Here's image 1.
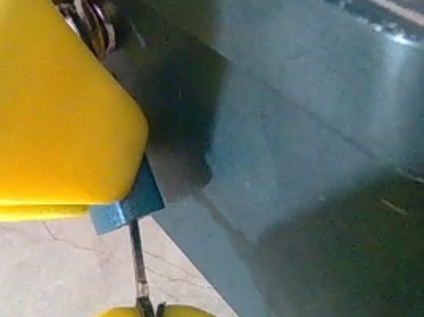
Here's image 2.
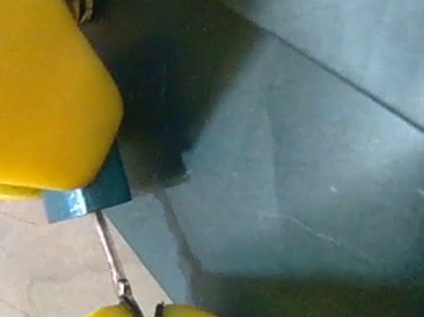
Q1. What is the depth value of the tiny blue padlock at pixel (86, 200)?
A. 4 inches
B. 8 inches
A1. A

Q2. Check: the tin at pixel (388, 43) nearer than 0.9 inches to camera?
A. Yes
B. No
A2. B

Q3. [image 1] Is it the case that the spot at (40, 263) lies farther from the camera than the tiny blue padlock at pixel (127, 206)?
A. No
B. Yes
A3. B

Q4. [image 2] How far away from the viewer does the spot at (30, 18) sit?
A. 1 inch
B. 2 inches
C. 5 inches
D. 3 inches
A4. D

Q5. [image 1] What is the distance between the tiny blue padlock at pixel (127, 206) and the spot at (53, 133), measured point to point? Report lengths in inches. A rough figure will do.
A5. 1 inch

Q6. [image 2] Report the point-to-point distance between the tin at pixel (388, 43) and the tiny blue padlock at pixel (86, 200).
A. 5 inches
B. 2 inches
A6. B

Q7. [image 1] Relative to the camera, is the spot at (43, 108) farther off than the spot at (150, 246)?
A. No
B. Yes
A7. A

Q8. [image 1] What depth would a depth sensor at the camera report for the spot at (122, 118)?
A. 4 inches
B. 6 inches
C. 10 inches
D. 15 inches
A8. A

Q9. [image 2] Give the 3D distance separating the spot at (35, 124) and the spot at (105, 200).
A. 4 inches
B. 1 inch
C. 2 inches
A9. B

